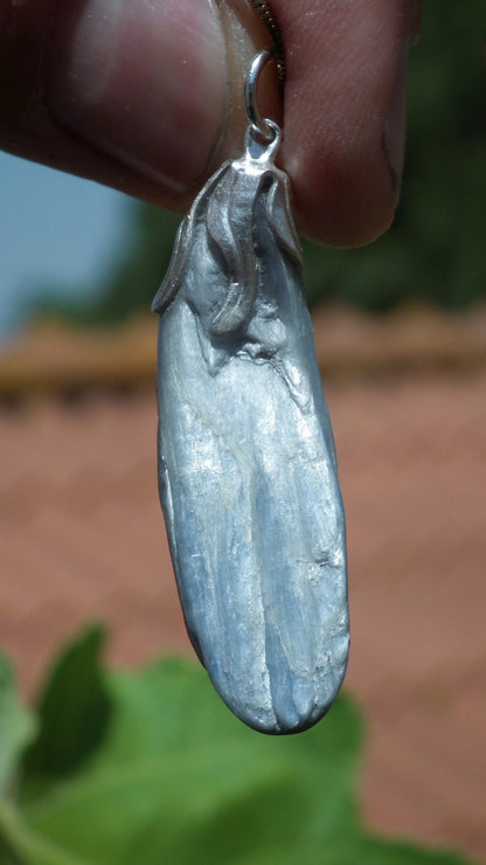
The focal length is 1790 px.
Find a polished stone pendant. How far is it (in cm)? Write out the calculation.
Position in the image: (251, 452)
Opposite edges: (251, 125), (279, 733)
Size in the image = sqrt((279 - 251)^2 + (733 - 125)^2) = 609 px
True size ≈ 5.6 cm
Depth = focal length * true size / size in the image = 1790 * 5.6 / 609 = 16.5 cm
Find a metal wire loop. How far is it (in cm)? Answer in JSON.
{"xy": [251, 97], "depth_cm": 17.1}
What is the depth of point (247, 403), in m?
0.165
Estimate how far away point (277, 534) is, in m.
0.163
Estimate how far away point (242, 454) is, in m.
0.165
